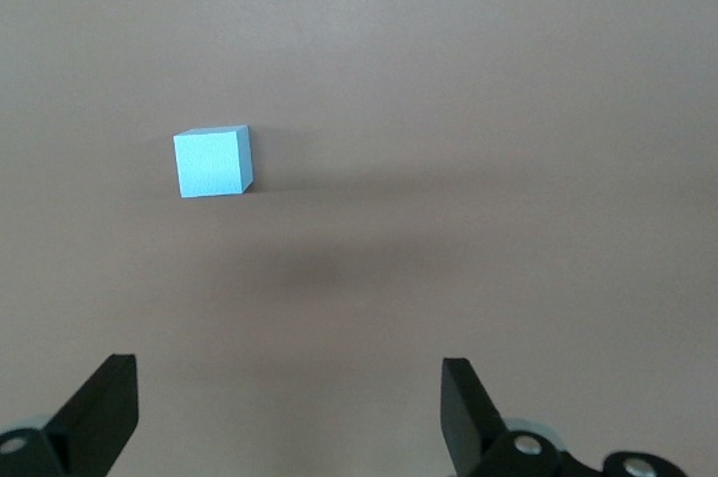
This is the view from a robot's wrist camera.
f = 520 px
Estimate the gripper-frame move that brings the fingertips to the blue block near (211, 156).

9.7 cm left / 4.8 cm up / 32.8 cm forward

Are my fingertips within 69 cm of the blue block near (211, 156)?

Yep

